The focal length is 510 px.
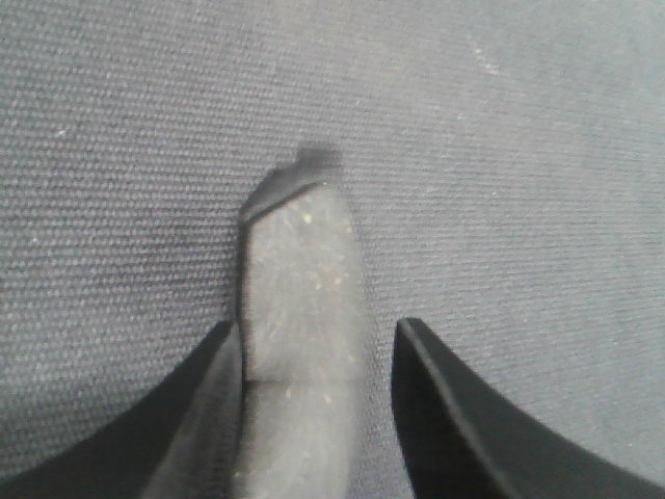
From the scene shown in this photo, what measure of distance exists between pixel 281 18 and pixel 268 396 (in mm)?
124

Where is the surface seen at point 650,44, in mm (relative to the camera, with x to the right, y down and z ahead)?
(180, -101, 283)

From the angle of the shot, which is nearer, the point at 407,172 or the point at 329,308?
the point at 329,308

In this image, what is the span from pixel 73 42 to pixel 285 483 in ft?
0.451

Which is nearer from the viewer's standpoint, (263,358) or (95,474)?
(95,474)

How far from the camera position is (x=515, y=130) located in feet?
0.741

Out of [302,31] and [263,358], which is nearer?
[263,358]

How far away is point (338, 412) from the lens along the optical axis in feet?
0.535

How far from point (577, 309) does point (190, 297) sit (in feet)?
0.568

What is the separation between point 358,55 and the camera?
19.1cm

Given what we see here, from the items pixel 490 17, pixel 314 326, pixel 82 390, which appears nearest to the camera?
pixel 82 390

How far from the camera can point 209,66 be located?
0.163m

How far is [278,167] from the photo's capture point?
0.170 meters

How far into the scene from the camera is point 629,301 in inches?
9.84

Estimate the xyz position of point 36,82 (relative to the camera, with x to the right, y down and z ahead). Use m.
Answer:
(-0.077, -0.039, 0.139)

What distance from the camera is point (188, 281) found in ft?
0.498

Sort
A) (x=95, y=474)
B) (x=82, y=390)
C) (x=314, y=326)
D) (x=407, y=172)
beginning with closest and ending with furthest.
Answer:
1. (x=95, y=474)
2. (x=82, y=390)
3. (x=314, y=326)
4. (x=407, y=172)

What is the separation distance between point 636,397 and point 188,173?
0.759 feet

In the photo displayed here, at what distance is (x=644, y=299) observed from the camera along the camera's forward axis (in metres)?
0.255

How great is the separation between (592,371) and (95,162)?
0.221 meters

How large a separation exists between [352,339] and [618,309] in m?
0.151

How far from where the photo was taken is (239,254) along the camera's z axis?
0.157 m

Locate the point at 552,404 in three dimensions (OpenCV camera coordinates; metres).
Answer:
(0.097, 0.075, 0.219)
